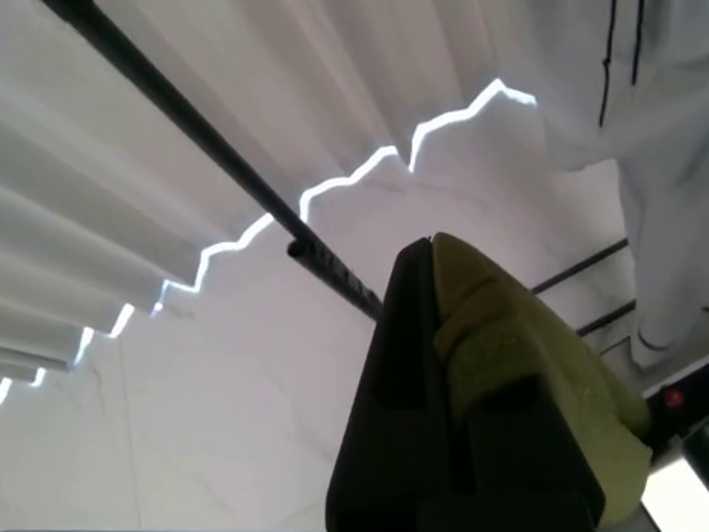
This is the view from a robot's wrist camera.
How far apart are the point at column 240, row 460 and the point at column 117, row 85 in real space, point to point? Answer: That's roughly 95 cm.
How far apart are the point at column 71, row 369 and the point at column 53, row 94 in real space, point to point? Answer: That's roughly 97 cm.
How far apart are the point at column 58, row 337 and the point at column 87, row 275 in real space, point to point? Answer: That's roughly 32 cm.
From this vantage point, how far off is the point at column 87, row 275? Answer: About 144 cm from the camera.
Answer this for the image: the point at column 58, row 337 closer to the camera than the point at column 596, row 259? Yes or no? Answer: No.
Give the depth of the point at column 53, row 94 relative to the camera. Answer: Close to 106 cm.
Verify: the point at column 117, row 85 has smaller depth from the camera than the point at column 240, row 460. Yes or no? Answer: Yes.
